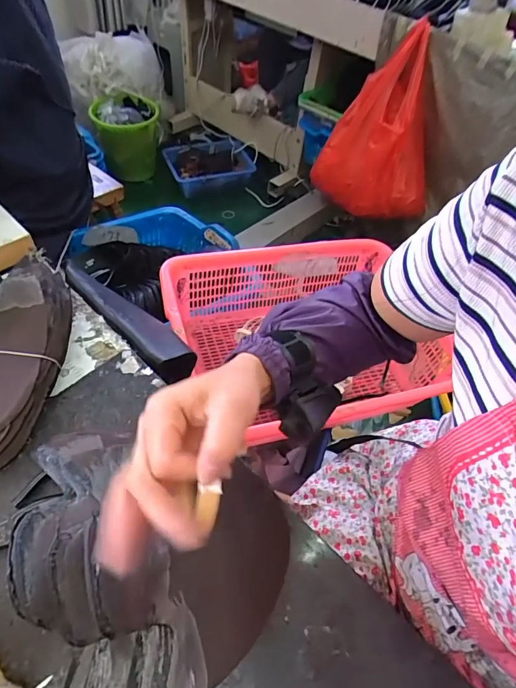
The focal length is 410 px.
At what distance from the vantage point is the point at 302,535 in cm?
39.6

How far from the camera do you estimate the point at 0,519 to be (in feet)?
1.211

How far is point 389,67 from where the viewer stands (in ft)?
4.025

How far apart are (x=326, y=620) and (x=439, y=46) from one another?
1439 millimetres

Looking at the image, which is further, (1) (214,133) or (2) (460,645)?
(1) (214,133)

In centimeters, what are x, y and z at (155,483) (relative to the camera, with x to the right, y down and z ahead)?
(-6.0, 8.1, 23.8)

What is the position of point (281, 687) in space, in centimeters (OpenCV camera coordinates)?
(1.9, 27.3, 32.4)

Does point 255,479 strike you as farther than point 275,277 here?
No

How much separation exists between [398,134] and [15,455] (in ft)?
4.317

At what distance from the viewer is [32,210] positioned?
0.984 metres

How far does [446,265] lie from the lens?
0.986 ft

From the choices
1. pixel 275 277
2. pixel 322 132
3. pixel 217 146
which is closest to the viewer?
pixel 275 277

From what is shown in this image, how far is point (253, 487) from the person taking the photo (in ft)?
1.320

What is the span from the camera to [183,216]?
46.23 inches

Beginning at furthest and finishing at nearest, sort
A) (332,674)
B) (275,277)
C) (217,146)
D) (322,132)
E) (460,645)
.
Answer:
(217,146)
(322,132)
(275,277)
(460,645)
(332,674)

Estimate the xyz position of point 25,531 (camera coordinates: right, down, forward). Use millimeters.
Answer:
(-181, 146, 318)

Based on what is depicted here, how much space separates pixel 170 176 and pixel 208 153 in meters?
0.257

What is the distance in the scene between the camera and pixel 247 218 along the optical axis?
199.1cm

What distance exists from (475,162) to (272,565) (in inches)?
52.15

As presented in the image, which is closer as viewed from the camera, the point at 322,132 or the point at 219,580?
the point at 219,580

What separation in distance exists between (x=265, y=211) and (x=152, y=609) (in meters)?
1.908

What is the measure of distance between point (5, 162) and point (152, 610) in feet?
2.890

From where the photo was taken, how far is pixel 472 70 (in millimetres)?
1190
